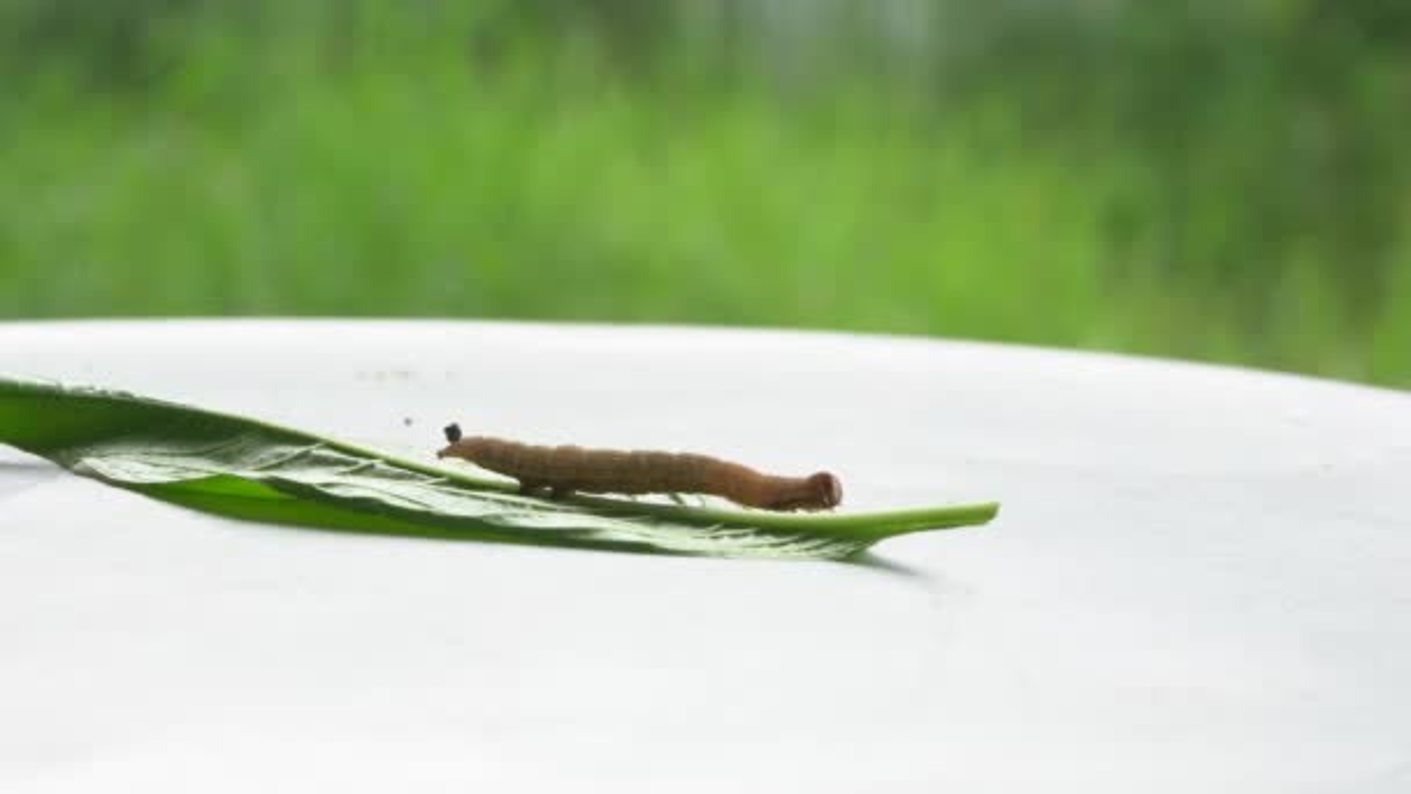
1. What length does the caterpillar body segment located at (646, 472) have?
3.9cm
2. Distance of the caterpillar body segment located at (646, 472) from the lens?
28.9cm
